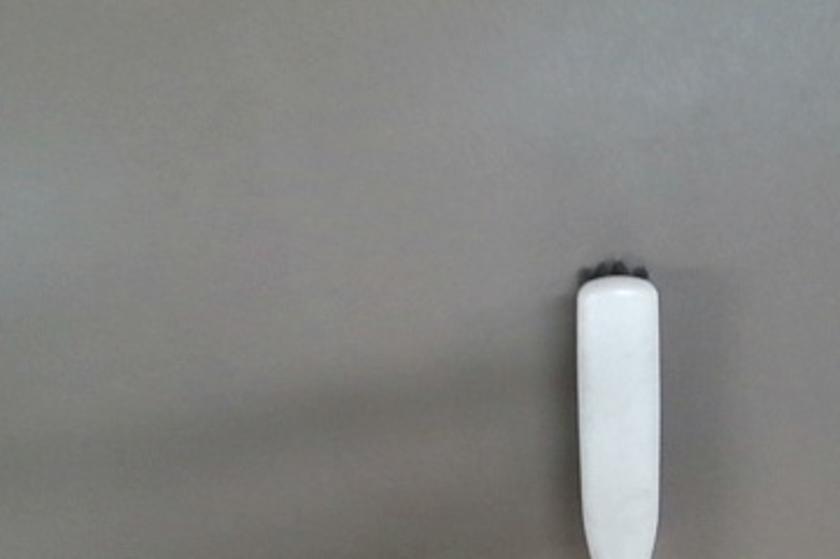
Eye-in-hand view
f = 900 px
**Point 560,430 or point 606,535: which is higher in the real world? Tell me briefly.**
It's point 606,535.

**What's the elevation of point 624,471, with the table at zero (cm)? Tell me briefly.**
Its height is 4 centimetres.

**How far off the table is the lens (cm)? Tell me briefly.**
It's 47 centimetres up.

